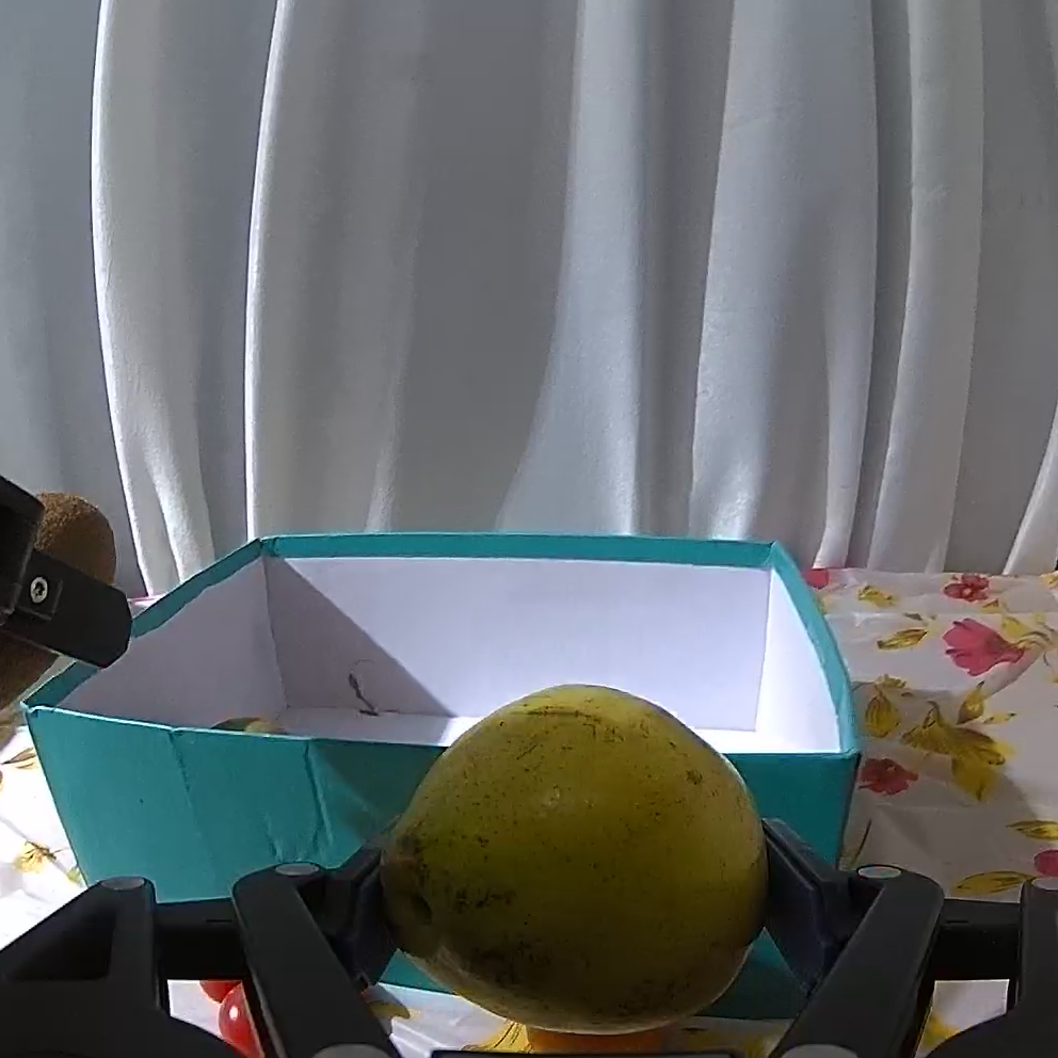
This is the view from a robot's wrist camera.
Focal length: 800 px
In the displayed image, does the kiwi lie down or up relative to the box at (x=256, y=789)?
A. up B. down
A
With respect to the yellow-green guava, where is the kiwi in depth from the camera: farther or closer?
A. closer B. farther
B
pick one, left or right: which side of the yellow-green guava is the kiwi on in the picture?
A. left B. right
A
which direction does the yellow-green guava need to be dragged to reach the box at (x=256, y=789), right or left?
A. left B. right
A
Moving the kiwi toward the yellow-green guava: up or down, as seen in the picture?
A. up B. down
B
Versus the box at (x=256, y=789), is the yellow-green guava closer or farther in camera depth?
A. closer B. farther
A
